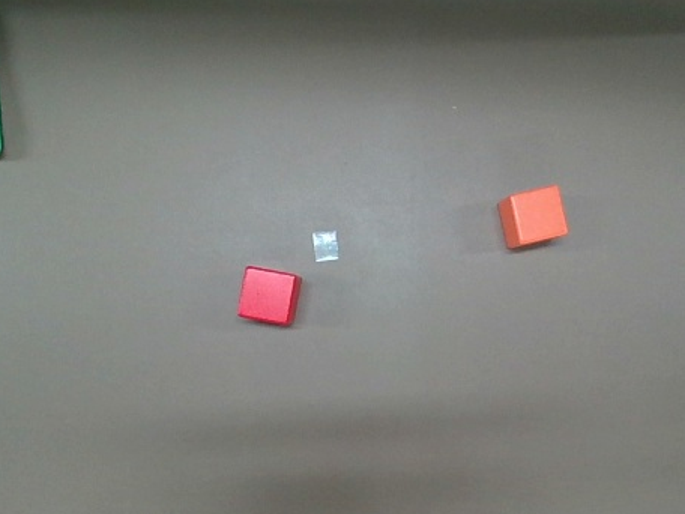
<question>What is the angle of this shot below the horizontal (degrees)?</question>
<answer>86</answer>
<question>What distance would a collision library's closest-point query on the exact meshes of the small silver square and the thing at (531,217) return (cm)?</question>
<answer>17</answer>
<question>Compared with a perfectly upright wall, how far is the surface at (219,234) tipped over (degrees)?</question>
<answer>90</answer>
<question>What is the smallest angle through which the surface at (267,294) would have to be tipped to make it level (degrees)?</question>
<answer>3</answer>
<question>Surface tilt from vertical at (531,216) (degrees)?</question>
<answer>88</answer>
